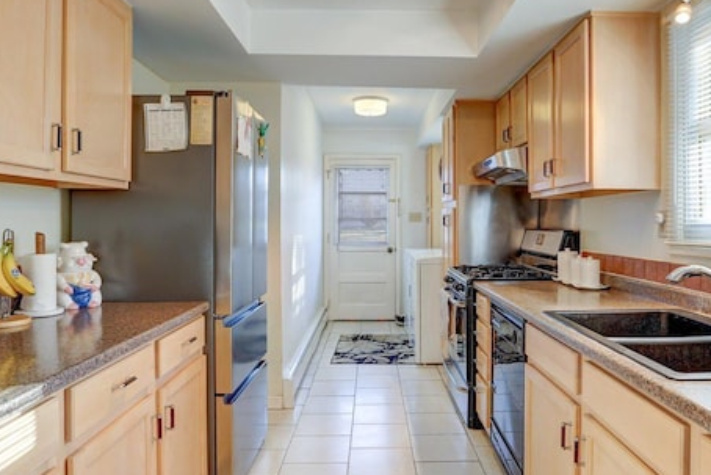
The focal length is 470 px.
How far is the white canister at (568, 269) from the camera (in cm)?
257.2
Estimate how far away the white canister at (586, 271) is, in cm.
237.7
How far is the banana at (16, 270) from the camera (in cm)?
155.3
